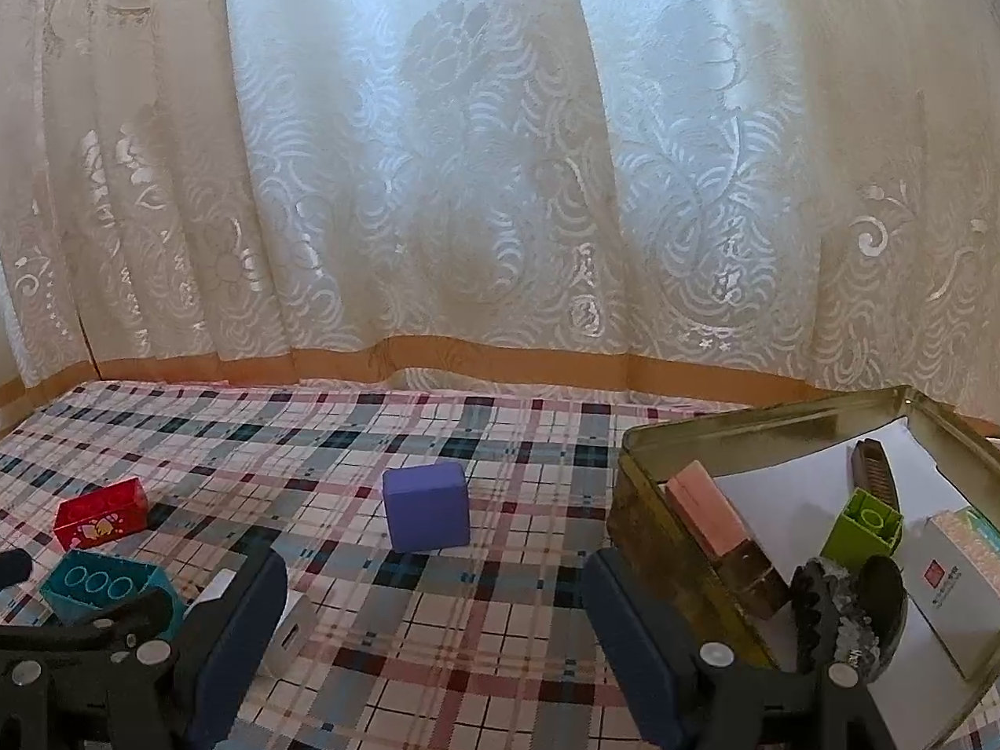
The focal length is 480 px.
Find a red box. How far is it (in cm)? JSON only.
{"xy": [105, 514], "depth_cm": 23.8}
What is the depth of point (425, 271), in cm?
36.3
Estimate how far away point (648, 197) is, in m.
0.276
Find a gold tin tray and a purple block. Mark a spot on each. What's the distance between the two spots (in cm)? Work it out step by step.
Gold tin tray: at (742, 440), depth ≈ 23.4 cm
Purple block: at (424, 500), depth ≈ 22.0 cm
Offset across the image ≈ 18.2 cm
Depth offset = 23.4 - 22.0 = 1.4 cm
Total distance = √(offset across the image² + depth offset²) = √(18.2² + 1.4²) = 18.3 cm
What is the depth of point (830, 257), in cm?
24.4
